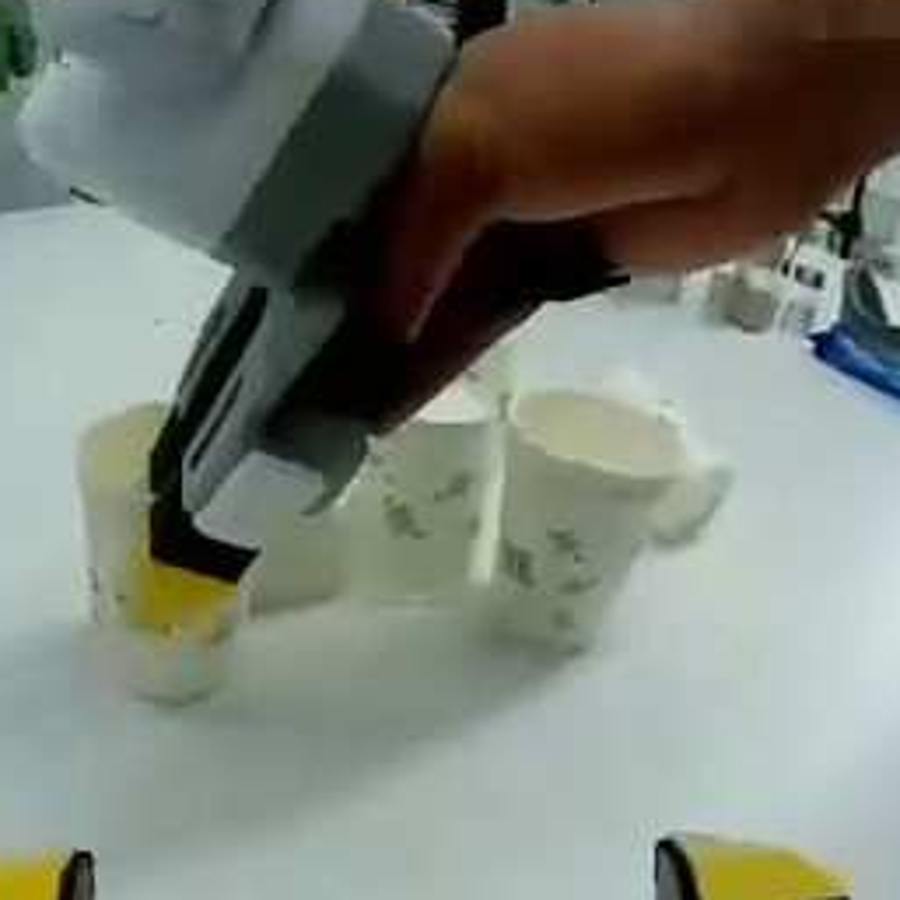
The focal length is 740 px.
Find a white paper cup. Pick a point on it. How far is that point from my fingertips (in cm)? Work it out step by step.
Where the fingertips would meet: pixel (351, 794), depth ≈ 12.4 cm
White paper cup: pixel (565, 583), depth ≈ 28.7 cm
Forward = object depth − fingertip depth = 28.7 − 12.4 = 16.3 cm
Right of the fingertips ≈ 8.2 cm
Down from the fingertips ≈ -2.1 cm
Straight-line distance = √(forward² + right² + down²) = √(16.3² + 8.2² + (-2.1)²) = 18.4 cm
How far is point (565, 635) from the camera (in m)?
0.305
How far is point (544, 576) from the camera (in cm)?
29.0
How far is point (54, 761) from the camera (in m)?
0.234
